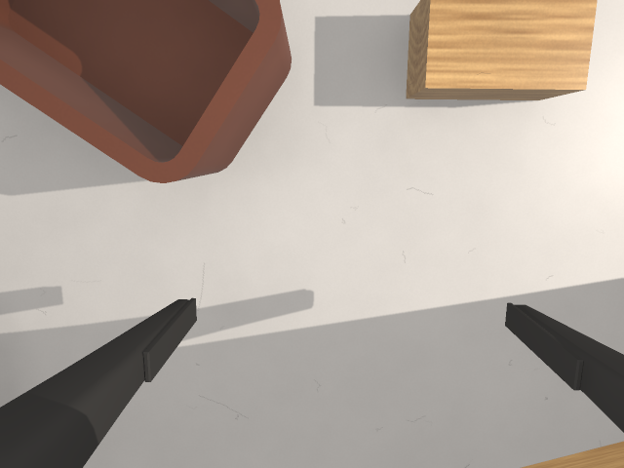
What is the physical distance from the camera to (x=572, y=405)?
0.205 meters

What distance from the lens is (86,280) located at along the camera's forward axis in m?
0.194

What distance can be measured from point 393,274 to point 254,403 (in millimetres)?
91

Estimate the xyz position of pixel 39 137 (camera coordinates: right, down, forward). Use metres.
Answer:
(-0.116, -0.041, 0.182)

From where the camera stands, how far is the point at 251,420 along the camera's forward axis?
20.7 cm

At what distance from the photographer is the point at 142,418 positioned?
0.207 metres

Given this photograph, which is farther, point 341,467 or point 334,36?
point 341,467

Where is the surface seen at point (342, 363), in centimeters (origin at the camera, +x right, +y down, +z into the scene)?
(1.4, 6.1, 20.1)

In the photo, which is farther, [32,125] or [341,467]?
[341,467]

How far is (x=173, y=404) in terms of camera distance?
0.673 feet

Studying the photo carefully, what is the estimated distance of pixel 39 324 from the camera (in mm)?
198

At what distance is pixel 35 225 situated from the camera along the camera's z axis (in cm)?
18.9

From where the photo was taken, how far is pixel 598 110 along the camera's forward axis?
0.590 ft

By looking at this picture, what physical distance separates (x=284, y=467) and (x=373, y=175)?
14.9cm

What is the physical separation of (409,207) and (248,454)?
144 millimetres

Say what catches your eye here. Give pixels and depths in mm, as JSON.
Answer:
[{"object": "block", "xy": [499, 49], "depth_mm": 146}, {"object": "bin", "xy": [148, 75], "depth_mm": 174}]
